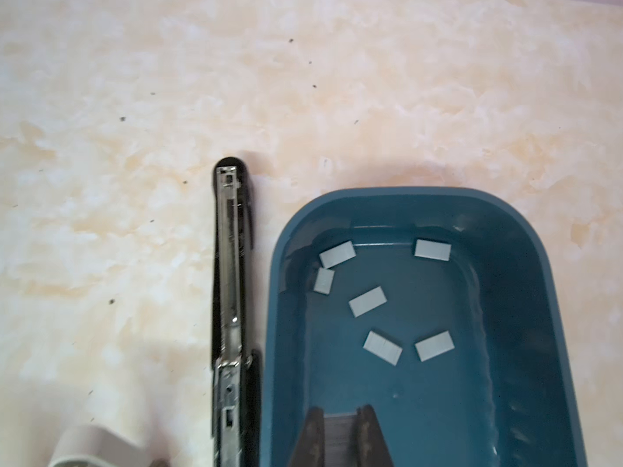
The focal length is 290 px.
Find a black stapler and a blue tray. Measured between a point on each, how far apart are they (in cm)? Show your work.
Black stapler: at (231, 288), depth: about 20.5 cm
Blue tray: at (510, 311), depth: about 19.7 cm
Gap in the image plane: about 19.1 cm
Depth gap = 20.5 - 19.7 = 0.8 cm
Distance = sqrt(gap in the image plane^2 + depth gap^2) = sqrt(19.1^2 + 0.8^2) = 19.1 cm
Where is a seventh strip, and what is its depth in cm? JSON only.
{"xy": [340, 442], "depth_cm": 8.5}
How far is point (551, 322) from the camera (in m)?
0.165
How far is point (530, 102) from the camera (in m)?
0.277
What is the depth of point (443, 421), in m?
0.210
